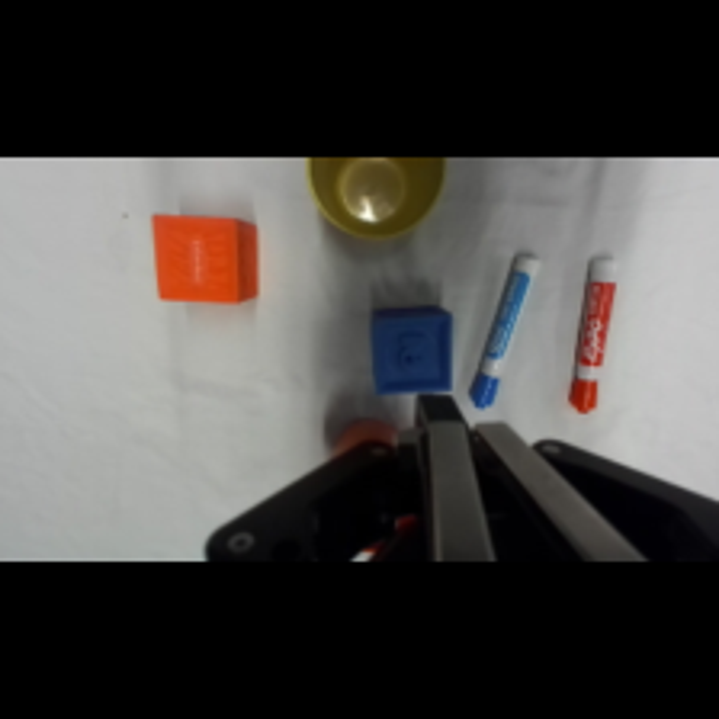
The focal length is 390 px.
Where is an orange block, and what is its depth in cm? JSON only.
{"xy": [197, 258], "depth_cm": 26.5}
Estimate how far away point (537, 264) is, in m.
0.304
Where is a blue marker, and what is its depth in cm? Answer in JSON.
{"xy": [524, 268], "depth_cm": 30.4}
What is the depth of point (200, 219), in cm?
26.0
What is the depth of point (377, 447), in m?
0.112
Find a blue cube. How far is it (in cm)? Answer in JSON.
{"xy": [409, 348], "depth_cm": 28.2}
